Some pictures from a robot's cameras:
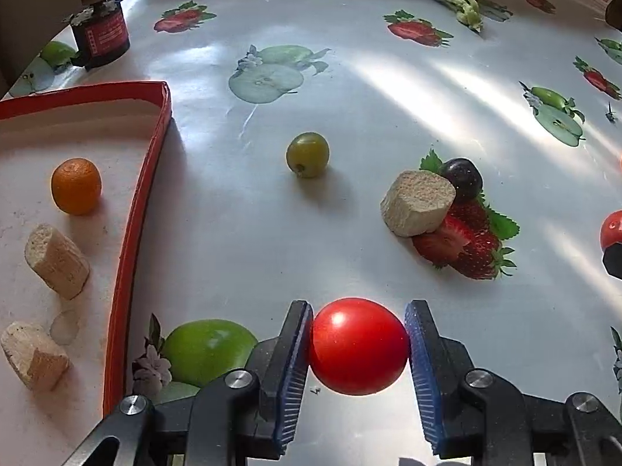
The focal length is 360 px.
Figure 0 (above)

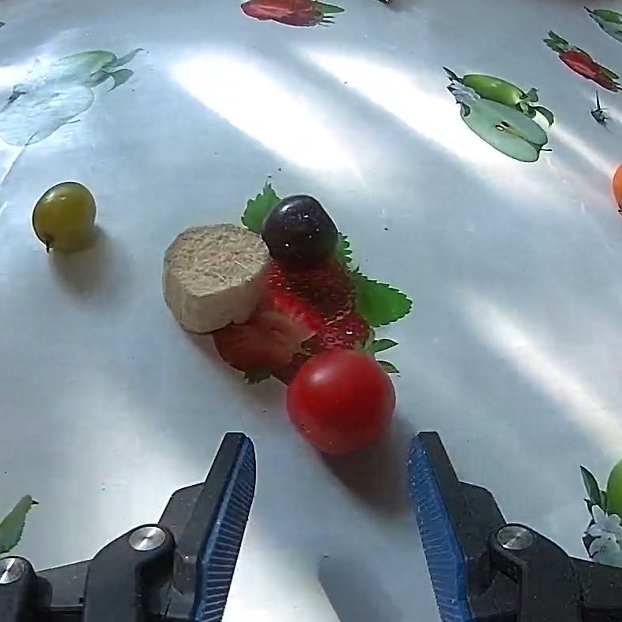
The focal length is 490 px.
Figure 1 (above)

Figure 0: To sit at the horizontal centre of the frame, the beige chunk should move left.
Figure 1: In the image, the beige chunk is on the left.
